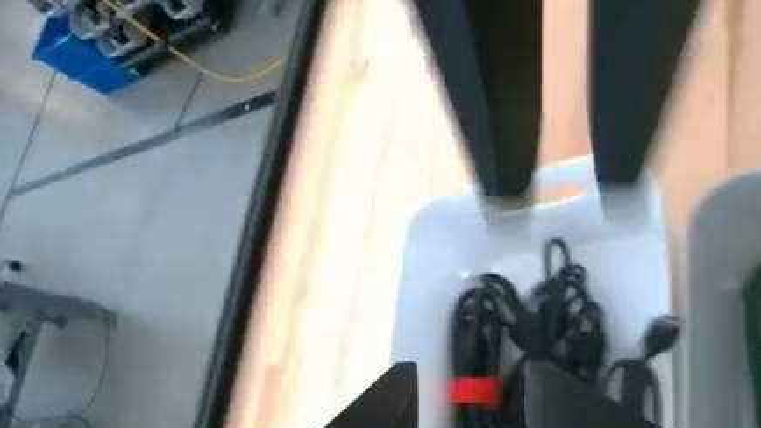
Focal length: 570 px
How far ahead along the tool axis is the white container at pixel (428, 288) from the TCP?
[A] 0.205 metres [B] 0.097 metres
A
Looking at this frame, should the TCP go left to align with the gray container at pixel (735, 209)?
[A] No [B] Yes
A
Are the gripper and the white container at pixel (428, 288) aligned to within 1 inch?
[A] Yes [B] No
B
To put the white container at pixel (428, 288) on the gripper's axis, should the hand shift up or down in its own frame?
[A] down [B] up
A
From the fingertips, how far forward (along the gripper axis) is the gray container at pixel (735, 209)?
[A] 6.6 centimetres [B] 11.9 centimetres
B
